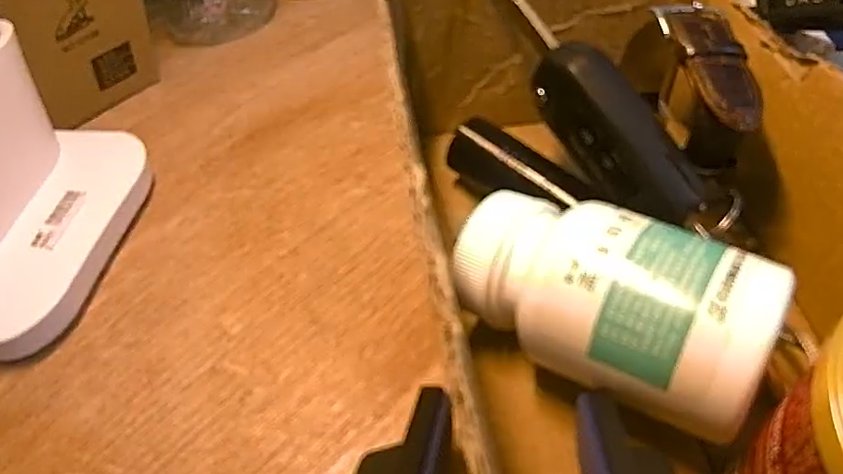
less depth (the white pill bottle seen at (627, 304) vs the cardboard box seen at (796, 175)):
The white pill bottle.
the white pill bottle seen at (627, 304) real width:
4.0 cm.
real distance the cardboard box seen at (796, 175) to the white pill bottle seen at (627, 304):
8.8 cm.
